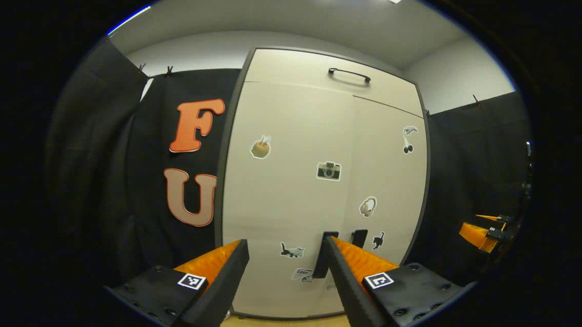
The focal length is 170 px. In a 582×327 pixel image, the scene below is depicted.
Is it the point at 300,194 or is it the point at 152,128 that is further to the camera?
the point at 152,128

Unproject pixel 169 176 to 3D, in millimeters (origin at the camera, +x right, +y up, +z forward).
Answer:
(-598, -68, 641)

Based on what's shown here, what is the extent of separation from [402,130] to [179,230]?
1056 millimetres

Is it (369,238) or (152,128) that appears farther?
(152,128)

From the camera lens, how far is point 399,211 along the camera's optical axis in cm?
33.7

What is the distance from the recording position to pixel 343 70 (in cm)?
35.9

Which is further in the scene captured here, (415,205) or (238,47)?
(238,47)

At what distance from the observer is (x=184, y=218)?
2.135 ft

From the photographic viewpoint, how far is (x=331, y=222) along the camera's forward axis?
0.319m

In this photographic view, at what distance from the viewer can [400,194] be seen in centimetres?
34.1

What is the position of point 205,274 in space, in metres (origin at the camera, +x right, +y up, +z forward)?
(-0.055, -0.081, 0.071)

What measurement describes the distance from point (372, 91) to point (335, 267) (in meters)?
0.455

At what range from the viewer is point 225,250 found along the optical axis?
0.113 metres

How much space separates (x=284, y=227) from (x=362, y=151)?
0.250 m

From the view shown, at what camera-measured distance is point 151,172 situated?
61.6 cm

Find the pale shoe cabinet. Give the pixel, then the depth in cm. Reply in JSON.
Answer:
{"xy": [318, 183], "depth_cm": 32.4}

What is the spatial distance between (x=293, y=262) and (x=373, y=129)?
39.7cm

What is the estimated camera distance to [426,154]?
0.359 metres
